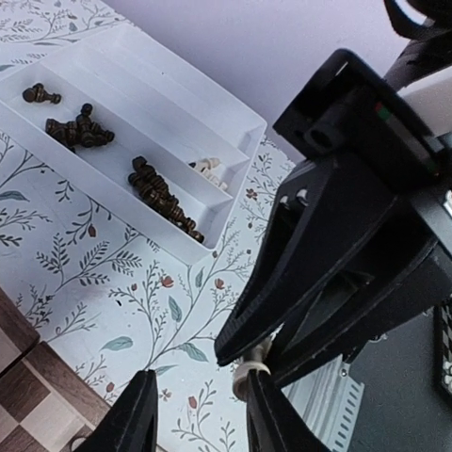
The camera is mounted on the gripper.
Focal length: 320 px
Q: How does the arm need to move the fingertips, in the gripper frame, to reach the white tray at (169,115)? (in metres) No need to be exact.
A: Left: 0.04 m / up: 0.04 m / forward: 0.34 m.
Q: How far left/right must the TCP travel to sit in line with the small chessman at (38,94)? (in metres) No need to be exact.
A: Left: 0.17 m.
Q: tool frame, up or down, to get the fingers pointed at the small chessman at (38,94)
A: Up.
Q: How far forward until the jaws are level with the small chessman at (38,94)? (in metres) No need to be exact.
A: 0.26 m.
